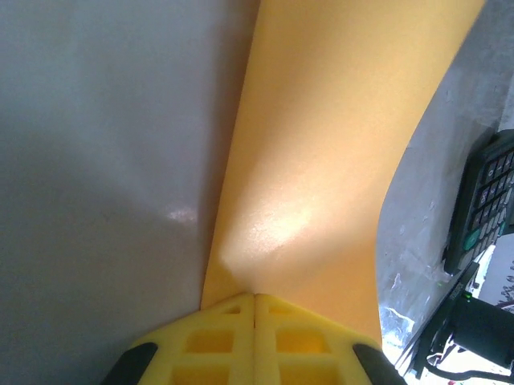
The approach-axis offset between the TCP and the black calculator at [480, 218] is 17 centimetres.
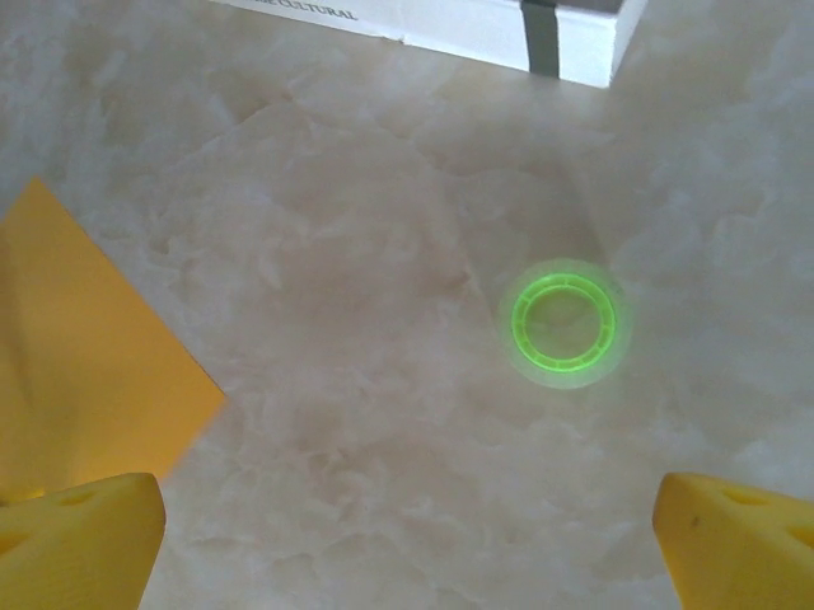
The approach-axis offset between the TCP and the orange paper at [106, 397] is 14 centimetres.
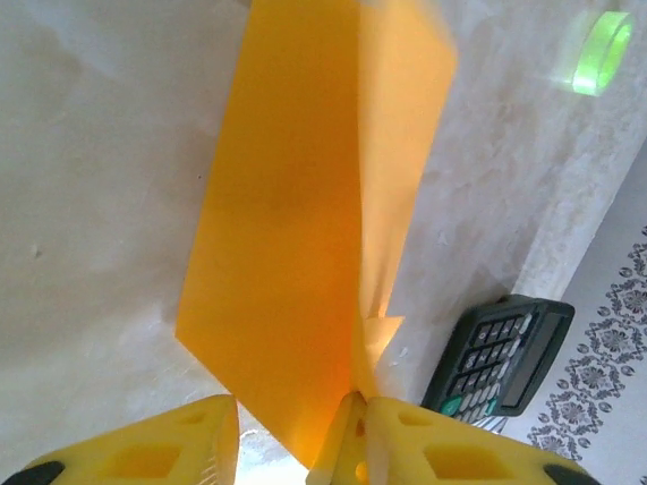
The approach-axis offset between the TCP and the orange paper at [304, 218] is 6 centimetres.
